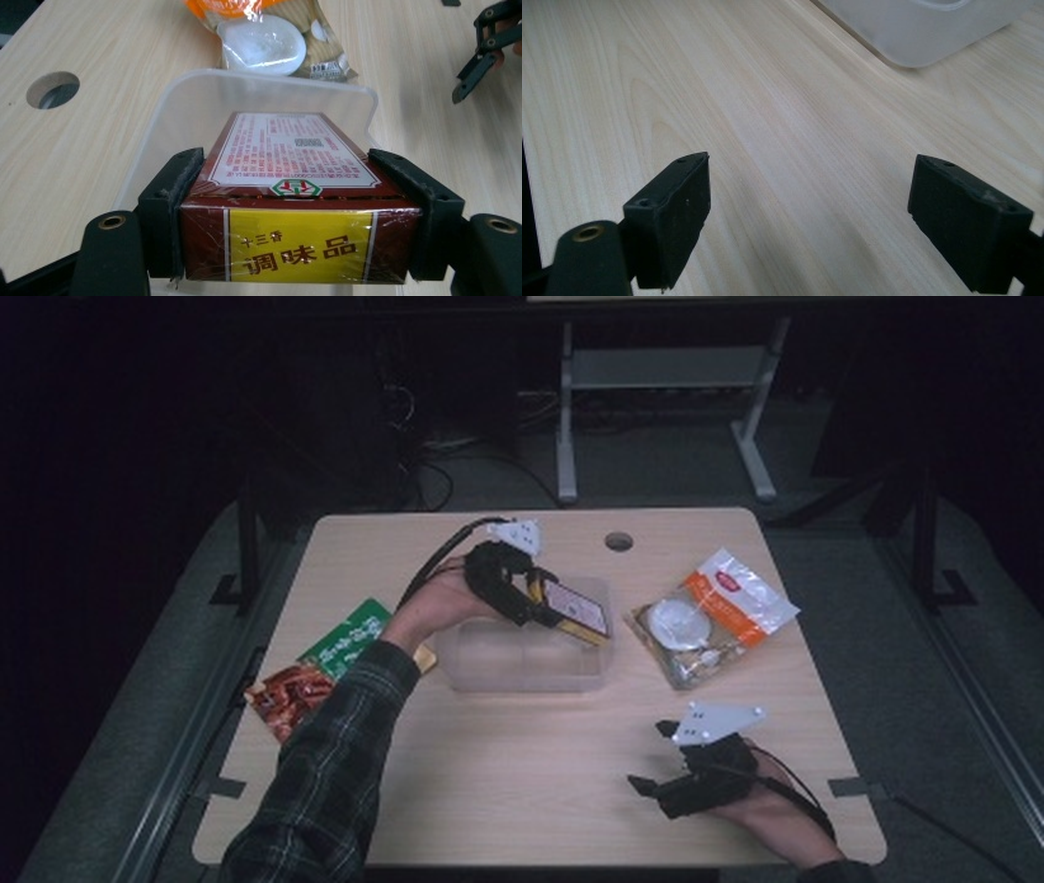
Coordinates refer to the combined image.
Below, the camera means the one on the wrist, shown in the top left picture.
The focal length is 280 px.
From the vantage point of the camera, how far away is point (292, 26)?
28.4cm

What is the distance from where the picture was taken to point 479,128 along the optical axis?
0.866 ft

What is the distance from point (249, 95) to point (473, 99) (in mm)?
247

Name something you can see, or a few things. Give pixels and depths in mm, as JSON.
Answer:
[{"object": "yellow end label", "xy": [297, 245], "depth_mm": 67}]

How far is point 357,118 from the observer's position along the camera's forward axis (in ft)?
0.58

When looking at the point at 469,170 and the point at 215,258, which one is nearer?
the point at 215,258

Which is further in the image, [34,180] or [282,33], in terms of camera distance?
[282,33]

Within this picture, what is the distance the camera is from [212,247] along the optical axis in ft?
0.22

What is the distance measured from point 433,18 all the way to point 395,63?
106mm

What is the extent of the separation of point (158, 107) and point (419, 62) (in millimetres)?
288

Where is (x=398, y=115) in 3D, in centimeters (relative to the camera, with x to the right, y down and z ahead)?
(13.4, -3.1, 26.8)

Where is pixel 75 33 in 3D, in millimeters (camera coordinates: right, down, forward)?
(-217, -134, 321)

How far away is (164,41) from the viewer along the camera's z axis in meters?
0.32

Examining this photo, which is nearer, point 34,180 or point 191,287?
point 191,287

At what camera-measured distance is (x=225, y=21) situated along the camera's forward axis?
277mm

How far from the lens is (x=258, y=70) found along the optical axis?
252 mm

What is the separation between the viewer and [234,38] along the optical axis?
26.1cm
